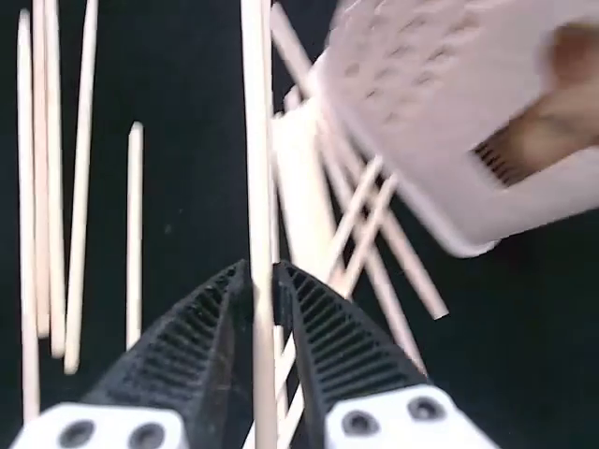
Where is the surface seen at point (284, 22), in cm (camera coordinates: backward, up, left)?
(-25.0, 11.5, 0.6)

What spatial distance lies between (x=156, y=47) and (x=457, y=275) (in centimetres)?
20.5

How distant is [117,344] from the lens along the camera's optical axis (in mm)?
195

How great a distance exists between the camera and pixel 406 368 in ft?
0.296

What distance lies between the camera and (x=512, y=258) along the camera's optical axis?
23.1 cm

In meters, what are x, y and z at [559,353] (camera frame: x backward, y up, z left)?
(-0.220, -0.070, -0.137)

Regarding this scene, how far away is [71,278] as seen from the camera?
7.80 inches

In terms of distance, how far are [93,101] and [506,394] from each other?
0.849 ft

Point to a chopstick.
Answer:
(255, 140)

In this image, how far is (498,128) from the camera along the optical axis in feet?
0.534

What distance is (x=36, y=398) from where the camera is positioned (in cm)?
18.6

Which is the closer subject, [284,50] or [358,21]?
[358,21]

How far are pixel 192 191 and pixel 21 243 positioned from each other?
0.270ft

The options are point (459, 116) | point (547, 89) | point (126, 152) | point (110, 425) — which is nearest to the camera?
point (110, 425)

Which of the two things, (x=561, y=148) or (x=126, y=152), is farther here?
(x=126, y=152)

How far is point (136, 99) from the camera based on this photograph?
22.8cm

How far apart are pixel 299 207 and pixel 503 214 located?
9.6 centimetres

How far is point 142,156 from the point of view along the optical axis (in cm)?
22.0
